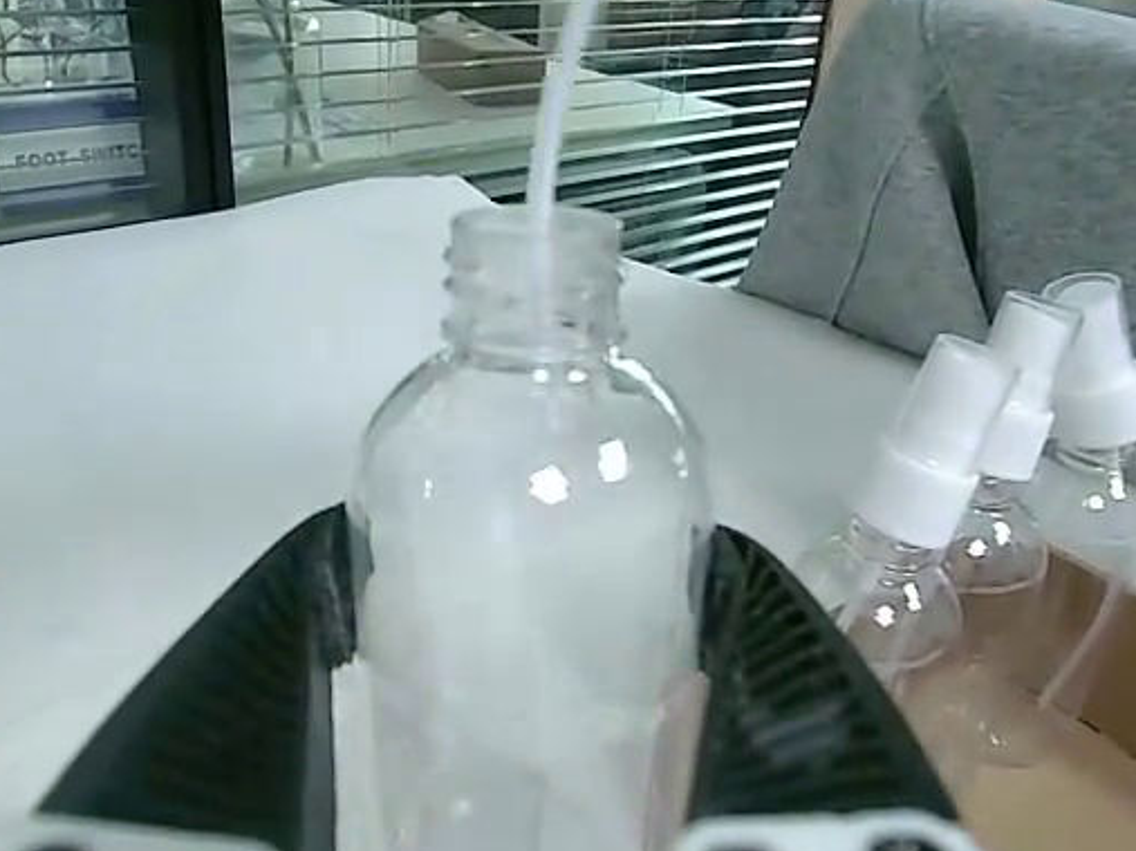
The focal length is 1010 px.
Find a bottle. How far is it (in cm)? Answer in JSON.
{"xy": [529, 509], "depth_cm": 11.7}
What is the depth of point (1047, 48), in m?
0.366
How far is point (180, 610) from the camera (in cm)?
33.7
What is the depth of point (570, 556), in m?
0.119
